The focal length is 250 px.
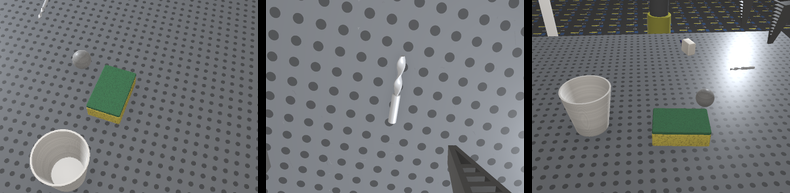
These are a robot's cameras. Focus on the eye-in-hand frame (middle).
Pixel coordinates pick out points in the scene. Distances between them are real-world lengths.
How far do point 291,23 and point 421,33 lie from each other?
4.39 inches

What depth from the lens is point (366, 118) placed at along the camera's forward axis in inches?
9.67

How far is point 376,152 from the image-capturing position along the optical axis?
25.9 centimetres

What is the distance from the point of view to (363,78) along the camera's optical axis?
0.231 meters

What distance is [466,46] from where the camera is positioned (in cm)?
21.5

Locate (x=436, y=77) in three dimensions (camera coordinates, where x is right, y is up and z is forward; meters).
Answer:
(0.039, 0.018, 0.227)

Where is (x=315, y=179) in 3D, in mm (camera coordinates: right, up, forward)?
(-86, -90, 274)

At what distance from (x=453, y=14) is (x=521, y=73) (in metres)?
0.084

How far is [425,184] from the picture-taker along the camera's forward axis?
0.887ft

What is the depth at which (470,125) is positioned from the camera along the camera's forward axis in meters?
0.242

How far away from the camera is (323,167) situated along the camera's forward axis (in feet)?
0.881

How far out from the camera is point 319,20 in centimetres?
21.5

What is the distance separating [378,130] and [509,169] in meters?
0.147

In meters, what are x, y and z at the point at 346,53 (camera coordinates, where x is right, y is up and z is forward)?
(-0.043, 0.039, 0.224)

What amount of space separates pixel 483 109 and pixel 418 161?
0.087m

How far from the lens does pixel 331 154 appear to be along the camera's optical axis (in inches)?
10.32
